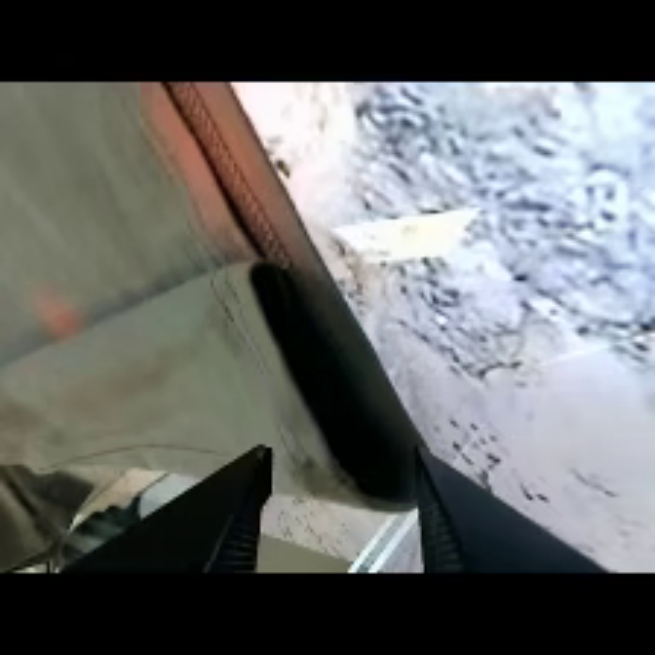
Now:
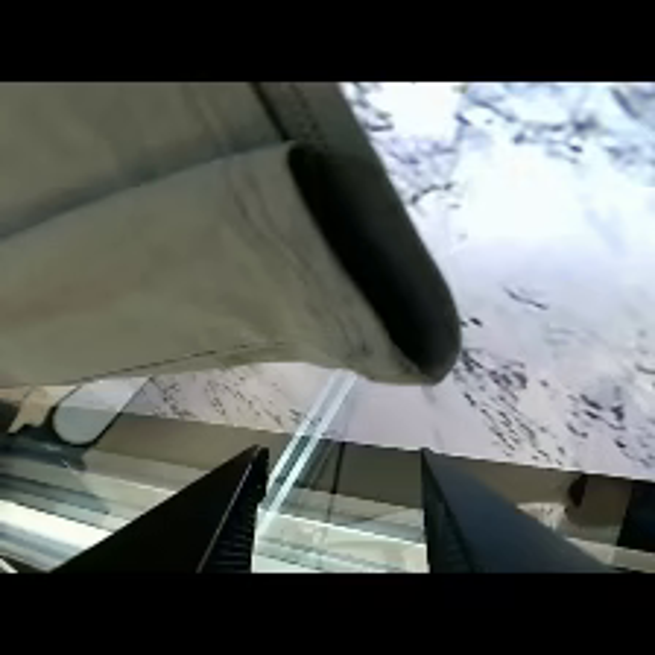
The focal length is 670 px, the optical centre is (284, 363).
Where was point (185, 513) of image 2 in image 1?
on the gripper
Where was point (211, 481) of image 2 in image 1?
on the gripper
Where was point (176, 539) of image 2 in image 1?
on the gripper
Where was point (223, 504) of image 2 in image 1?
on the gripper
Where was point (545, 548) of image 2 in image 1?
on the gripper
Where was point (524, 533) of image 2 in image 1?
on the gripper
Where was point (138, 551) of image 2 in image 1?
on the gripper
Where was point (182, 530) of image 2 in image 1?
on the gripper
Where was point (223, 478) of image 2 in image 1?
on the gripper
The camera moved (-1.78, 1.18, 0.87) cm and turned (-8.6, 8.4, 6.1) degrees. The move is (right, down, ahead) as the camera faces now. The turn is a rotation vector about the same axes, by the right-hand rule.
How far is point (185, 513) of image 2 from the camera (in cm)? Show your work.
Match in image 1: it moves with the camera, so can't triangulate
Estimated depth ≈ 12.5 cm
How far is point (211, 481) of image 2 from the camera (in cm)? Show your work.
Match in image 1: it moves with the camera, so can't triangulate
Estimated depth ≈ 14.2 cm
